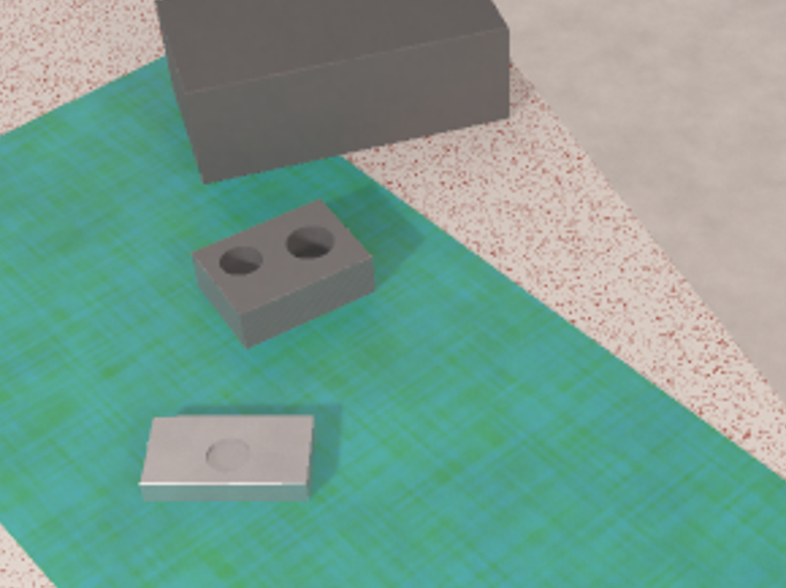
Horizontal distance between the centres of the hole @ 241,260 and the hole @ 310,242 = 33 mm
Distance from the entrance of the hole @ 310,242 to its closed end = 17 mm
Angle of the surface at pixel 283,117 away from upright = 0°
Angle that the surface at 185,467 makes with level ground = 0°
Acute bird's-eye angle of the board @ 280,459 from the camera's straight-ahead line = 84°
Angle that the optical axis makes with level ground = 43°
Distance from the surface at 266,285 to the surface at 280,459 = 95 mm
